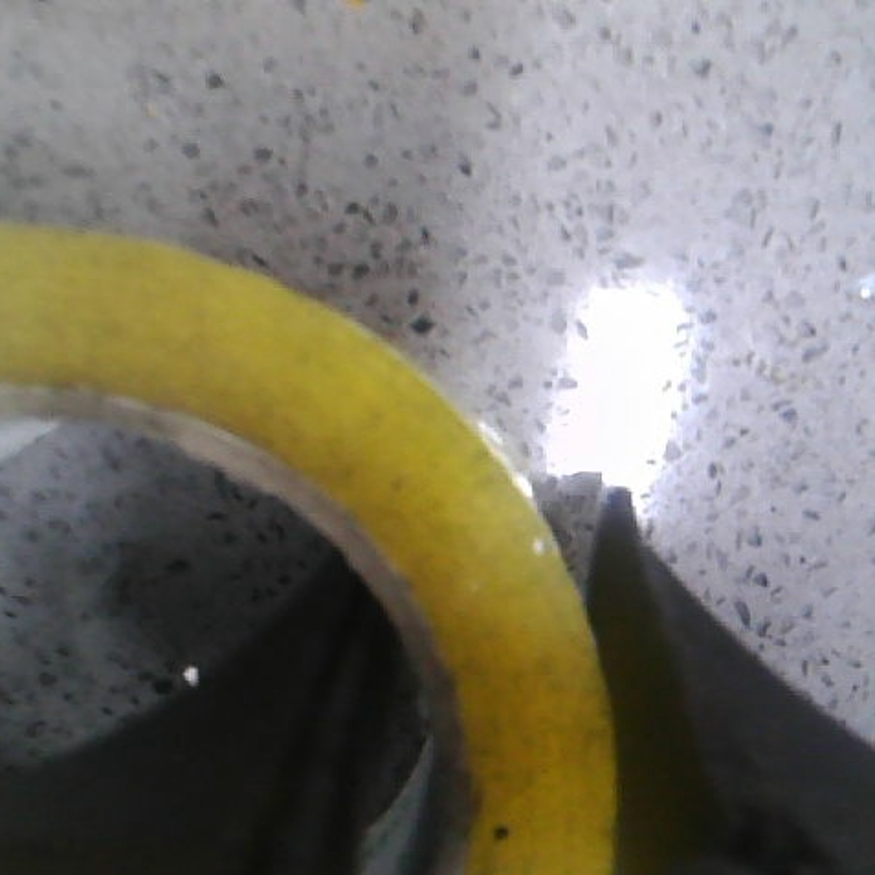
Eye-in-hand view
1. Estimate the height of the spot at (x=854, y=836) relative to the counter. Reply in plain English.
Its height is 7.6 centimeters.
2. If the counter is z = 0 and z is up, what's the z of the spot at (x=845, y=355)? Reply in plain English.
Its height is 0.0 centimeters.
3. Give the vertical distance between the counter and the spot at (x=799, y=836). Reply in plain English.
Its height is 7.5 centimeters.
